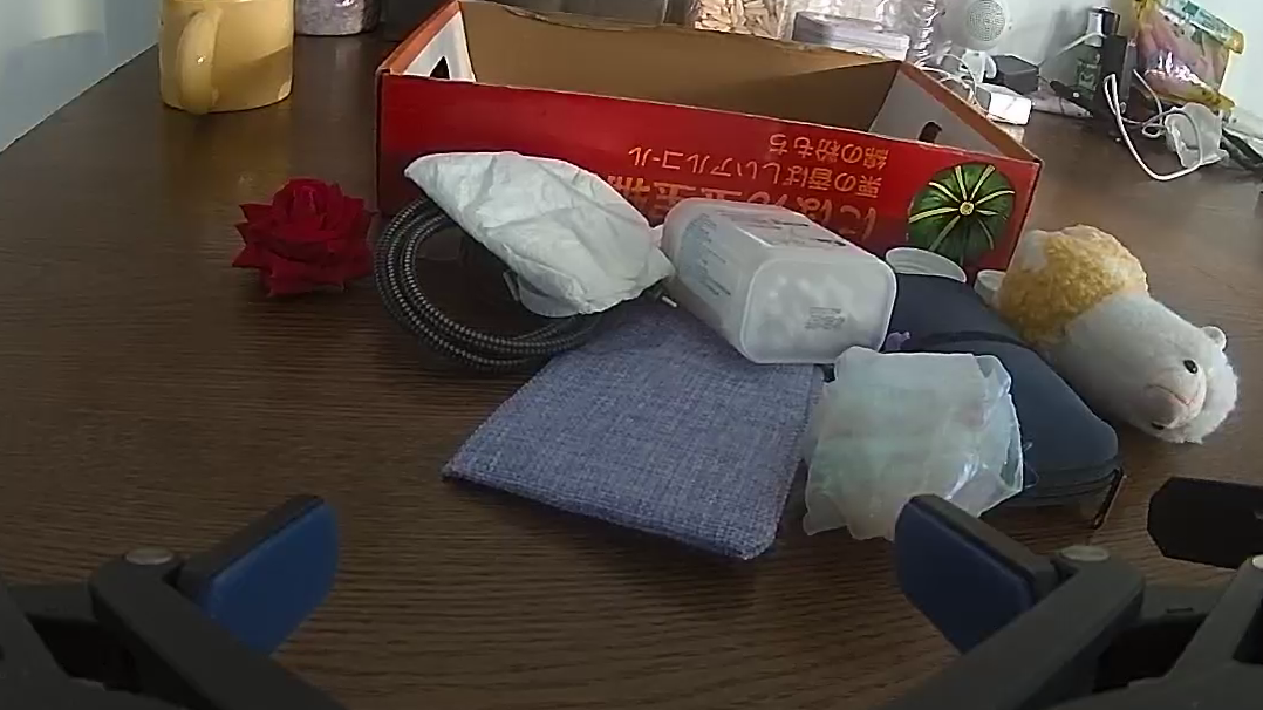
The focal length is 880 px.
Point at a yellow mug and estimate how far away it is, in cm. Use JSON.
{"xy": [223, 32], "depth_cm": 50.2}
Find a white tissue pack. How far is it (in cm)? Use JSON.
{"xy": [789, 291], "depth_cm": 29.9}
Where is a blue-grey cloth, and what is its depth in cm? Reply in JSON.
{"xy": [653, 428], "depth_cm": 27.1}
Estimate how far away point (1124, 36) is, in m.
0.952
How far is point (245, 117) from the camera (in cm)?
52.9
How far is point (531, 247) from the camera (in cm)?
31.8
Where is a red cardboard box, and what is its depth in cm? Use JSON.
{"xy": [860, 142], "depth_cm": 39.7}
